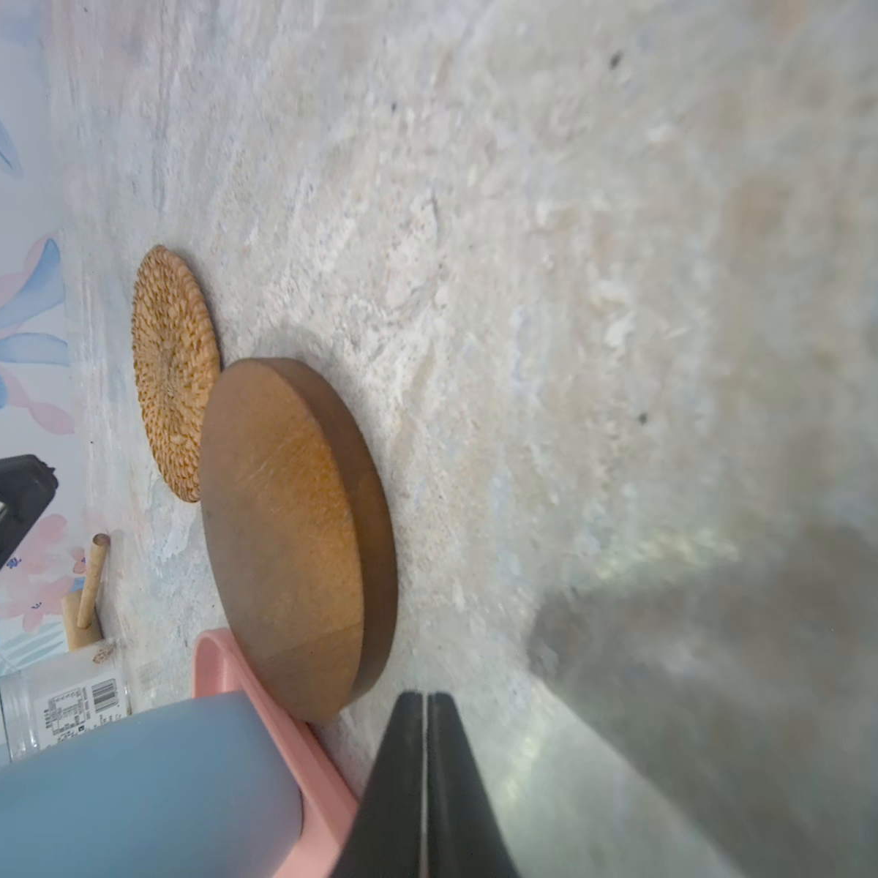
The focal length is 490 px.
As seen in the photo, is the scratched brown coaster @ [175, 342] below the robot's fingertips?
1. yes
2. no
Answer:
2
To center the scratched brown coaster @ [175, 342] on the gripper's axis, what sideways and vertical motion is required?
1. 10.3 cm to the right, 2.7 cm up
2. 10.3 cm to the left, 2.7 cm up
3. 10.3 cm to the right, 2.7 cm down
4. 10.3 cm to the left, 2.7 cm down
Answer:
2
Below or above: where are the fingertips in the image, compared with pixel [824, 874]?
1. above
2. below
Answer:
1
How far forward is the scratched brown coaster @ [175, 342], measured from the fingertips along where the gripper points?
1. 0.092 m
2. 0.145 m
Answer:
2
